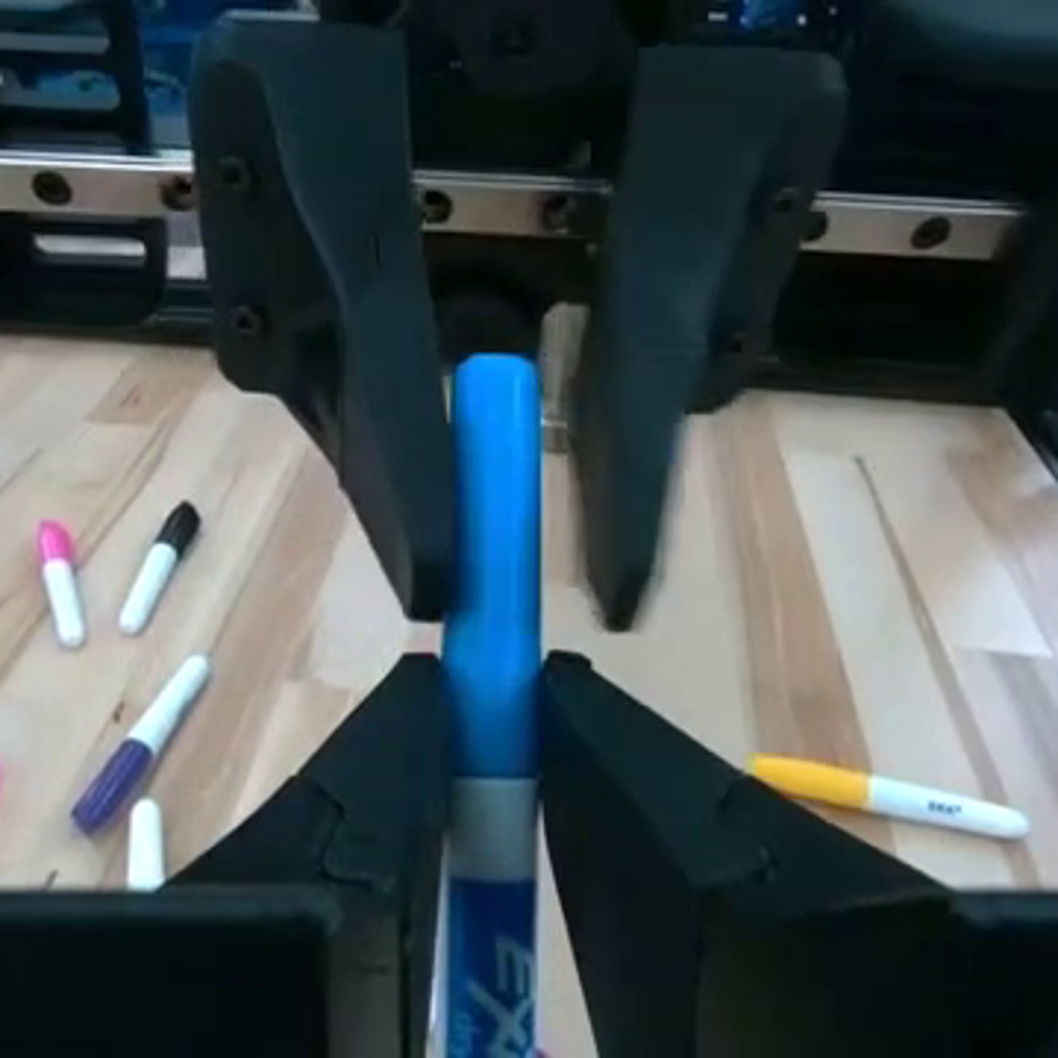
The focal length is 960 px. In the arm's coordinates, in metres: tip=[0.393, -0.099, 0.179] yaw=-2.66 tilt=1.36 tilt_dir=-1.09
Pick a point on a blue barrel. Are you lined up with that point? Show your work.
Blue barrel: pixel (492, 559)
Going straight down, the gripper lands at: (496, 703)
Error right in the picture: about -0.001 m
Error up in the picture: about 0.005 m
Picture right, in the arm's axes = (cos(yaw), sin(yaw)) = (cos(-2.66), sin(-2.66)) = (-0.886, -0.463)
Picture up, in the arm's axes = (-sin(yaw), cos(yaw)) = (0.463, -0.886)
Move = error right * picture right + error up * picture up = -0.001 * (-0.886, -0.463) + 0.005 * (0.463, -0.886) = (0.003, -0.004) m
New position = tip + move = (0.393, -0.099) + (0.003, -0.004) = (0.396, -0.103) m
Distance to move = sqrt(0.003^2 + (-0.004)^2) = 0.005 m
Lined up (within 0.02 m)? 0.005 < 0.02, so yes
